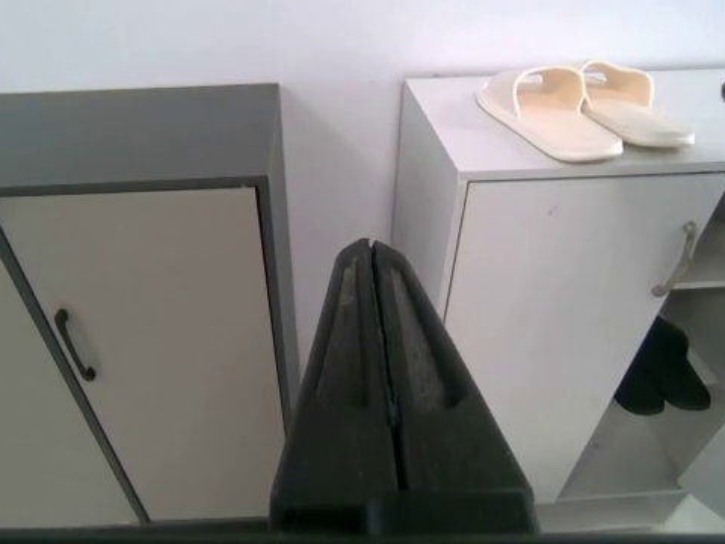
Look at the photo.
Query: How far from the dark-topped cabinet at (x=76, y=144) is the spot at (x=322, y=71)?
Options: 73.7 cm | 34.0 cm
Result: 34.0 cm
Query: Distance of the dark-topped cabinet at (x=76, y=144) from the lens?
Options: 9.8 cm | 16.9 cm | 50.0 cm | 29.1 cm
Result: 50.0 cm
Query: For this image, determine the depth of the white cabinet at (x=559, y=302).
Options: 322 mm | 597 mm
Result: 597 mm
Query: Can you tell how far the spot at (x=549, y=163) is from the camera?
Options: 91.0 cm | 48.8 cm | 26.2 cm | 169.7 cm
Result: 48.8 cm
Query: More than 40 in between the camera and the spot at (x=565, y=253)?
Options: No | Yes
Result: No
